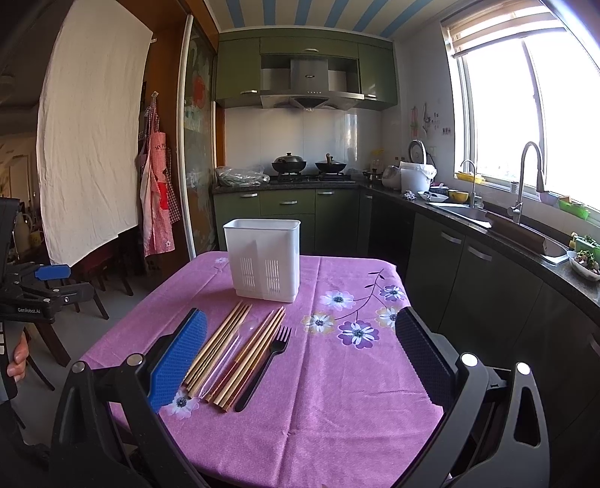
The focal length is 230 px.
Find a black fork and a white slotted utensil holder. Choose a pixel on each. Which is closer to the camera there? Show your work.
Black fork: at (268, 360), depth ≈ 31.3 cm
White slotted utensil holder: at (263, 259), depth ≈ 43.2 cm
Comparison: 31.3 < 43.2
Answer: black fork
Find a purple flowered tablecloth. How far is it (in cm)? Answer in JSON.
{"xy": [337, 393], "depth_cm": 25.8}
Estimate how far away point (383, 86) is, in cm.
173.7
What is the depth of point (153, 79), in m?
1.00
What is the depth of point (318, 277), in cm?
56.2
